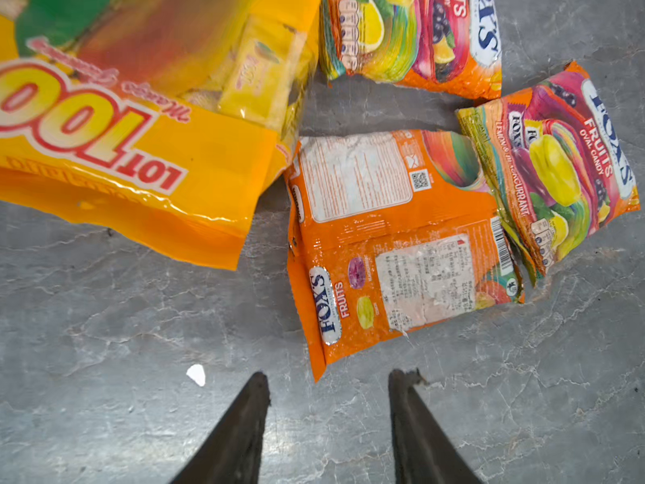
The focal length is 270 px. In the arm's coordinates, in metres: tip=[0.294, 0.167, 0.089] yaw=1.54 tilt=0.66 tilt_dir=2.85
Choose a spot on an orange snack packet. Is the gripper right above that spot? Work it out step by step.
Orange snack packet: pixel (400, 259)
Spot straight below the gripper: (298, 339)
Gap right in the picture ≈ 0.060 m
Gap up in the picture ≈ 0.046 m
Picture right, in the arm's axes = (cos(yaw), sin(yaw)) = (cos(1.54), sin(1.54)) = (0.031, 1.000)
Picture up, in the arm's axes = (-sin(yaw), cos(yaw)) = (-1.000, 0.031)
Move = gap right × picture right + gap up × picture up = 0.060 × (0.031, 1.000) + 0.046 × (-1.000, 0.031) = (-0.044, 0.061) m
Goal = tip + move = (0.294, 0.167) + (-0.044, 0.061) = (0.250, 0.228) m
Length of the move = √((-0.044)² + 0.061²) = 0.075 m
Lined up (within 0.02 m)? 0.075 ≥ 0.02, so no
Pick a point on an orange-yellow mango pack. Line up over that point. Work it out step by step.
Orange-yellow mango pack: pixel (115, 113)
Spot straight below the gripper: (298, 339)
Gap right in the picture ≈ -0.080 m
Gap up in the picture ≈ 0.096 m
Picture right, in the arm's axes = (cos(yaw), sin(yaw)) = (cos(1.54), sin(1.54)) = (0.031, 1.000)
Picture up, in the arm's axes = (-sin(yaw), cos(yaw)) = (-1.000, 0.031)
Move = gap right × picture right + gap up × picture up = -0.080 × (0.031, 1.000) + 0.096 × (-1.000, 0.031) = (-0.098, -0.077) m
Goal = tip + move = (0.294, 0.167) + (-0.098, -0.077) = (0.196, 0.090) m
Length of the move = √((-0.098)² + (-0.077)²) = 0.125 m
Lined up before moving (within 0.02 m)? 0.125 ≥ 0.02, so no
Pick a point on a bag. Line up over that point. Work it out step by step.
Bag: pixel (554, 160)
Spot straight below the gripper: (298, 339)
Gap right in the picture ≈ 0.189 m
Gap up in the picture ≈ 0.117 m
Picture right, in the arm's axes = (cos(yaw), sin(yaw)) = (cos(1.54), sin(1.54)) = (0.031, 1.000)
Picture up, in the arm's axes = (-sin(yaw), cos(yaw)) = (-1.000, 0.031)
Move = gap right × picture right + gap up × picture up = 0.189 × (0.031, 1.000) + 0.117 × (-1.000, 0.031) = (-0.111, 0.193) m
Goal = tip + move = (0.294, 0.167) + (-0.111, 0.193) = (0.183, 0.360) m
Length of the move = √((-0.111)² + 0.193²) = 0.223 m
Lined up before moving (within 0.02 m)? 0.223 ≥ 0.02, so no
